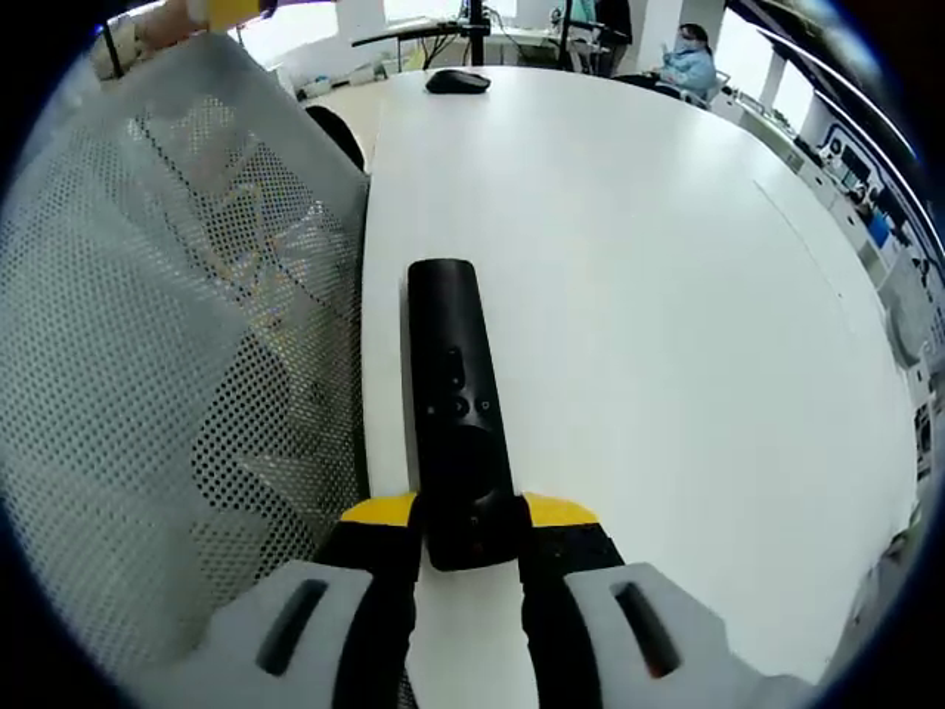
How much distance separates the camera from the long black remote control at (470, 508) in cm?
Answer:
11.2 centimetres
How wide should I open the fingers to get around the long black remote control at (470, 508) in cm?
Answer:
3.7 centimetres
